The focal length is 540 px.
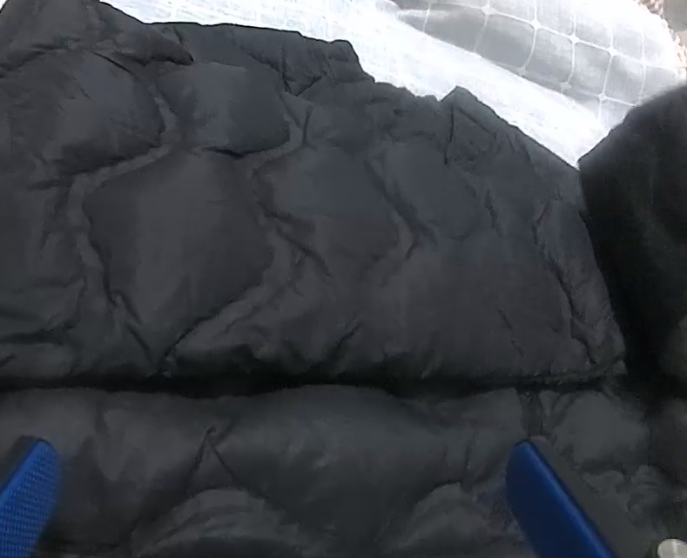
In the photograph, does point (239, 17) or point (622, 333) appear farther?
point (239, 17)

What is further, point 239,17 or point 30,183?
point 239,17

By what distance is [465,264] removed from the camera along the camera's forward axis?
0.25 m

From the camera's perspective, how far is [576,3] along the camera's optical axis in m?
0.62

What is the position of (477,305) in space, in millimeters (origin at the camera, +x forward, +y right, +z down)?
(243, 62, 12)

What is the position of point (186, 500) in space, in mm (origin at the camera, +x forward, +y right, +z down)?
(147, -46, 67)

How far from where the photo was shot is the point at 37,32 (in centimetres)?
19.2

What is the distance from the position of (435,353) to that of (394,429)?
38 mm

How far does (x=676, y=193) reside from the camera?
0.29 metres

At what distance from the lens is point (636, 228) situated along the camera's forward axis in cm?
31.8

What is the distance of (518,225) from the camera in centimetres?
30.4

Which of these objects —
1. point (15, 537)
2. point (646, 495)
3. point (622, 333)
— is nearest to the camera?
point (15, 537)

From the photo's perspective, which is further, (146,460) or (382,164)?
(382,164)

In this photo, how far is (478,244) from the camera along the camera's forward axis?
26.9 cm

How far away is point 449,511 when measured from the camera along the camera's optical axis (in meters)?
0.19

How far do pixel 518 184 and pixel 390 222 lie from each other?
202 millimetres

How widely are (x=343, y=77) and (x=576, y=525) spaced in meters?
0.34

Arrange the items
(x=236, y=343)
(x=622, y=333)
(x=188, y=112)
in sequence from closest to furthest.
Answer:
(x=236, y=343)
(x=188, y=112)
(x=622, y=333)

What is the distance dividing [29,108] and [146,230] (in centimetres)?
7.4

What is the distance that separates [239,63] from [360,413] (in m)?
0.23

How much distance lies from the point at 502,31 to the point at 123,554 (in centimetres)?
66.2

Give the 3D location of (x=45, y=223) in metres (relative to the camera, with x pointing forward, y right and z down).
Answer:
(0.157, -0.098, -0.020)

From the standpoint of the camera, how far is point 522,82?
2.045 feet
